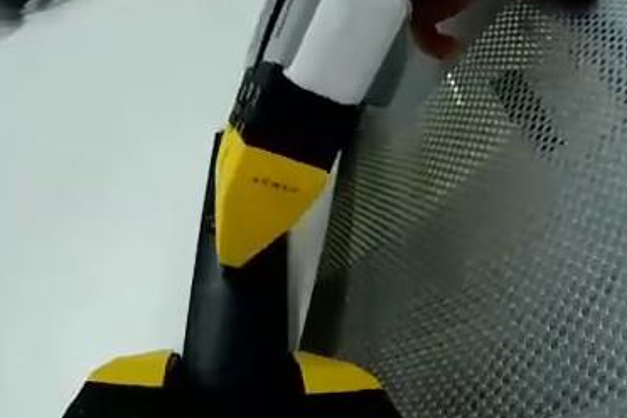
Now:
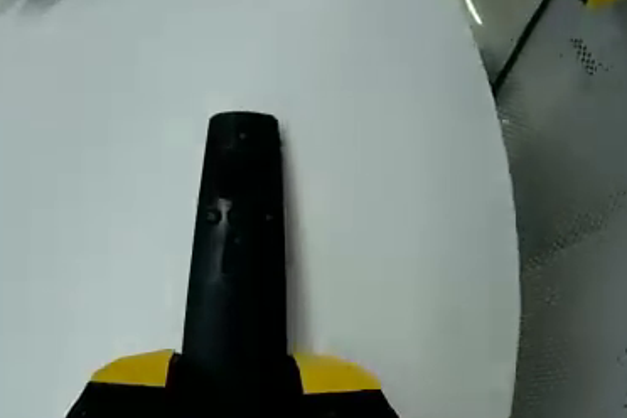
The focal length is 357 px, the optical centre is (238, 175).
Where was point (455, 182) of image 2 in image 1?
hidden
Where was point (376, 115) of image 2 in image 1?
[186, 152]
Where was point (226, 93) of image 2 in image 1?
[69, 127]
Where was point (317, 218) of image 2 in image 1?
[85, 237]
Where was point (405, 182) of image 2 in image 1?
[184, 216]
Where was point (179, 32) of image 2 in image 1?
[64, 75]
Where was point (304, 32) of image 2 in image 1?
[162, 78]
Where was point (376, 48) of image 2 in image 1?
[224, 91]
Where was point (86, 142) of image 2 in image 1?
out of view
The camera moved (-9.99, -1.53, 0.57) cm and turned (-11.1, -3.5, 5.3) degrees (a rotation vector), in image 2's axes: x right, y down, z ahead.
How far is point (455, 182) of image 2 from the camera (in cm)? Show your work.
In image 1: hidden, so can't triangulate
Estimated depth ~ 16.3 cm
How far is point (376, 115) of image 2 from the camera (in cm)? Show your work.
In image 1: (186, 152)
Lens distortion: too large to triangulate
Estimated depth ~ 19.3 cm
